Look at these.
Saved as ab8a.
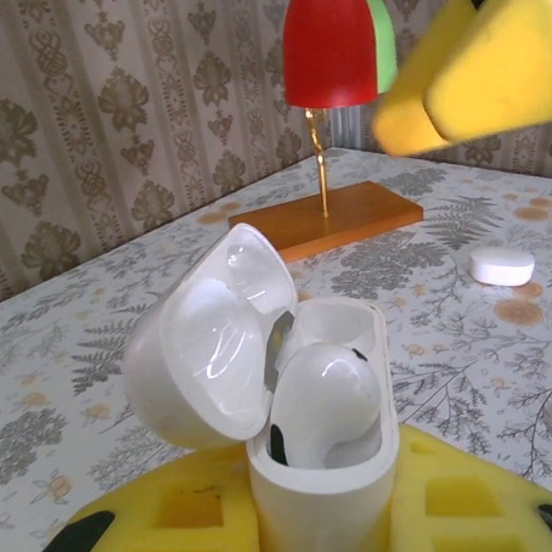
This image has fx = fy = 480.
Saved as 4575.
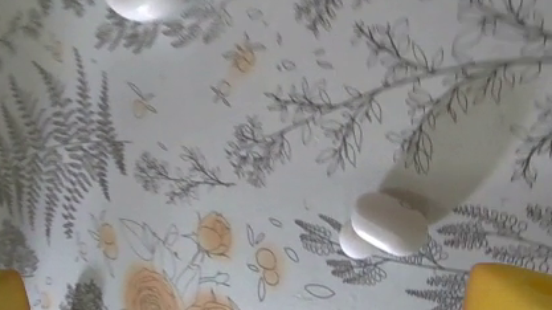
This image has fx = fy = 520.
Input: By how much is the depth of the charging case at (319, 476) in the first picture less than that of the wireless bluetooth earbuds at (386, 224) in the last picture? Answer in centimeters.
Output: 8.0 centimetres.
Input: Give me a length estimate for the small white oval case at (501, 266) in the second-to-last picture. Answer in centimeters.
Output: Approximately 5.6 centimetres.
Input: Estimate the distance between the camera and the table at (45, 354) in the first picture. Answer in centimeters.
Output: Approximately 41.2 centimetres.
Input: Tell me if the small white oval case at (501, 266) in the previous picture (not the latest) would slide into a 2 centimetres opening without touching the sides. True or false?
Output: False.
